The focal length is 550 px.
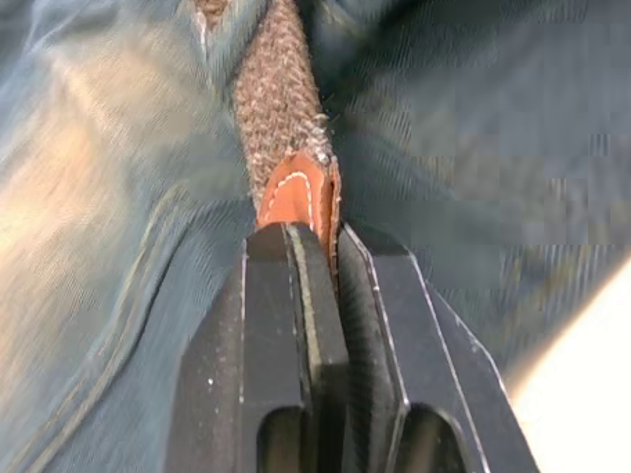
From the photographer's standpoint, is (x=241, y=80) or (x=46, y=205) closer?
(x=241, y=80)

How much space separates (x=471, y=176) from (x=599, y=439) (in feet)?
0.18

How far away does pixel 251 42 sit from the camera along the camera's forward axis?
0.359 feet

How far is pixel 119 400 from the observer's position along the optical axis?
14.8 cm

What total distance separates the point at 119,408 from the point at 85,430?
0.01 m

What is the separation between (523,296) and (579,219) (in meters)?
0.02

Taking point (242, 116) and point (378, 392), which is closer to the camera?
point (378, 392)

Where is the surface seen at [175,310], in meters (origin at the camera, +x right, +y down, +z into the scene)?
(-0.038, 0.020, 0.145)

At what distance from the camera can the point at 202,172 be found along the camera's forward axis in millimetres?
151

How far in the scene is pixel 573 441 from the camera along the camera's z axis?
0.338 feet

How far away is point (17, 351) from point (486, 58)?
6.57 inches

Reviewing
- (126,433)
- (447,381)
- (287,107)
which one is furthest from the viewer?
(126,433)

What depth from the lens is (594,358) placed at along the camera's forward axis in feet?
0.34

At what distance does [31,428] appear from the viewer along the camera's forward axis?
16.2 cm

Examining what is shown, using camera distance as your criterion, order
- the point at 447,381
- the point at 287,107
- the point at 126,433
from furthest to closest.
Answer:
the point at 126,433
the point at 287,107
the point at 447,381

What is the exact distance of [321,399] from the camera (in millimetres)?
63

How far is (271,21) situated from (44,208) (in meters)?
0.12

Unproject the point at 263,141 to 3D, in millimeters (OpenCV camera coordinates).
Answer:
(-10, -19, 106)

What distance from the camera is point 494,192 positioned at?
0.12 metres

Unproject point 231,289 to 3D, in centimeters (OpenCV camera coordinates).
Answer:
(-1.1, 0.7, 7.1)

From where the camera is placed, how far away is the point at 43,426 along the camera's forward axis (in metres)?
0.16

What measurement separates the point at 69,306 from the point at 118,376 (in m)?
0.04
